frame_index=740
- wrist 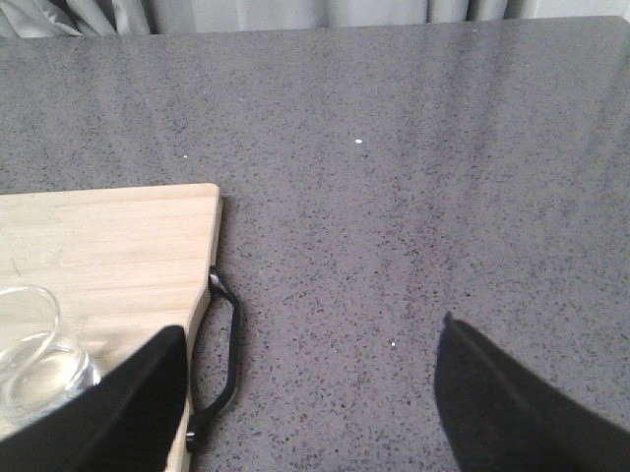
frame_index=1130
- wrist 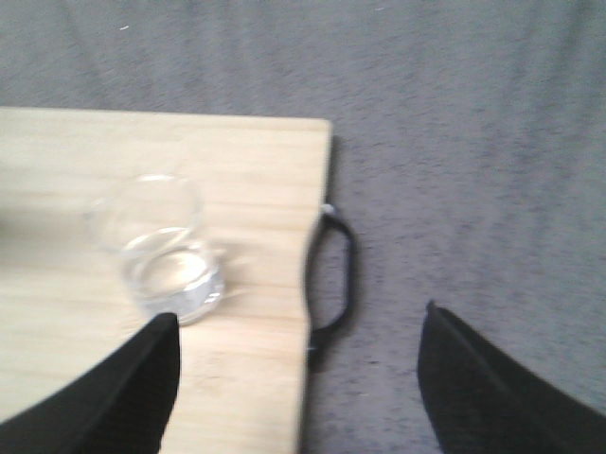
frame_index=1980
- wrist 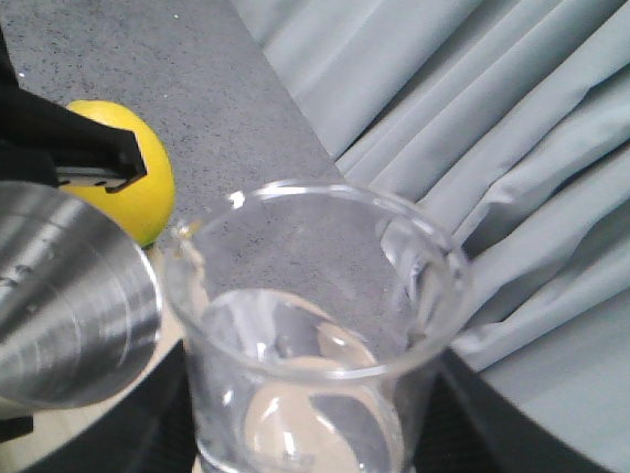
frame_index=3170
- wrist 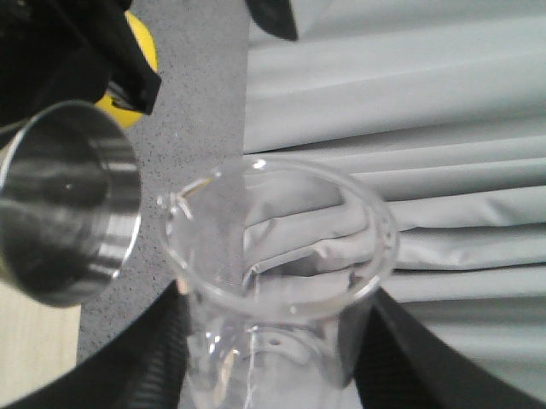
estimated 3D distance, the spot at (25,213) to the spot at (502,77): 622 mm.
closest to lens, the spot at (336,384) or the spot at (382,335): The spot at (382,335).
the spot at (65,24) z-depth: 134 mm.
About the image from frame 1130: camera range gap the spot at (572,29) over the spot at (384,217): 179 mm.
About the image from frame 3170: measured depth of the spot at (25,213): 105 mm.
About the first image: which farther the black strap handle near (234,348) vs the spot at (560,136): The spot at (560,136).
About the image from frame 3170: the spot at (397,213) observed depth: 547 mm.
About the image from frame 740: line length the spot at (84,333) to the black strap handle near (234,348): 85 mm.
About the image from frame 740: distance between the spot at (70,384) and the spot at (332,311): 148 mm.
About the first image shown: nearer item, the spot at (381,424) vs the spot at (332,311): The spot at (381,424).
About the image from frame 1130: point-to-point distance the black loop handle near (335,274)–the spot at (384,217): 58 mm.
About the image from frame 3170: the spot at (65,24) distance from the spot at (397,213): 477 mm.
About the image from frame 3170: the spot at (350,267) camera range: 144 mm.
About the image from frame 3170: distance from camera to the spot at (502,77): 576 mm.
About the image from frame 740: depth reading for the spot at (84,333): 276 mm.
